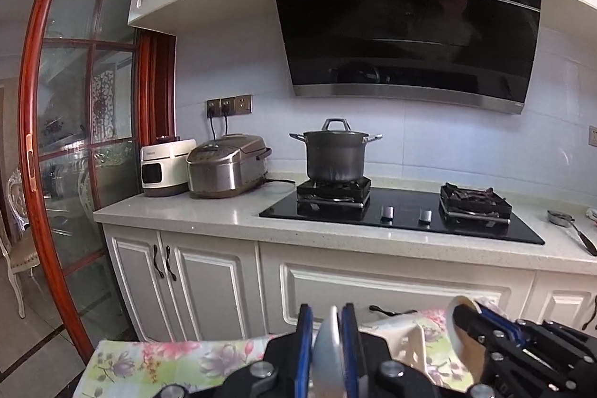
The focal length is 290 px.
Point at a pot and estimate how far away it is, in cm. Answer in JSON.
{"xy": [335, 152], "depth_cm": 84.6}
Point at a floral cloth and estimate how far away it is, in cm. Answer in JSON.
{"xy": [124, 375], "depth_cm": 34.9}
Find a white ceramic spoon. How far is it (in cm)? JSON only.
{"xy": [327, 363], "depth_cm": 10.5}
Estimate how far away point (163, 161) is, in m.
1.01
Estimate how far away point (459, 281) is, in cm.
67.3
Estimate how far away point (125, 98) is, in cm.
110.3
